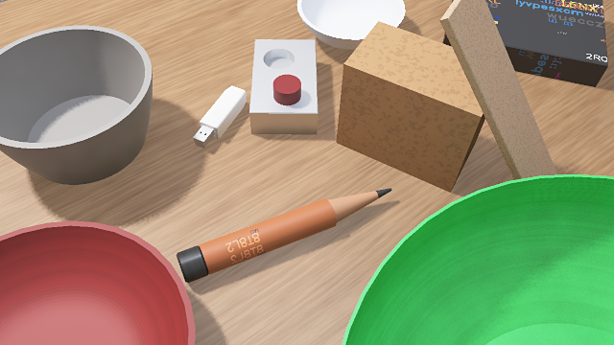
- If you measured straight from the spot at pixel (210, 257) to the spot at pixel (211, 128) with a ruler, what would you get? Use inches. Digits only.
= 4
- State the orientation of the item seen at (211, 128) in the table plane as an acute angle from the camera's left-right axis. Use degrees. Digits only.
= 65
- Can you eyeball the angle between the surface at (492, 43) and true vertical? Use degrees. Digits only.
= 38
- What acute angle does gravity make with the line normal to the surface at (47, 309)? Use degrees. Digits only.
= 2
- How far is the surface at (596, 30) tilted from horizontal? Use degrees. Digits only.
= 0
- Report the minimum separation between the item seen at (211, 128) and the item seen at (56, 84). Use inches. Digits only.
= 1
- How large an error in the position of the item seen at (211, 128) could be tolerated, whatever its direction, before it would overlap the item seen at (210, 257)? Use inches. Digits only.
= 3
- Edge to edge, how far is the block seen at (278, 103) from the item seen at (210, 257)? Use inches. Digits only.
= 2
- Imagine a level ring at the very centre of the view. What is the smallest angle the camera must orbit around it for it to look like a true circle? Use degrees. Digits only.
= 38
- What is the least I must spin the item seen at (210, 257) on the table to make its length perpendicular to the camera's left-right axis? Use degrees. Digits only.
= 64
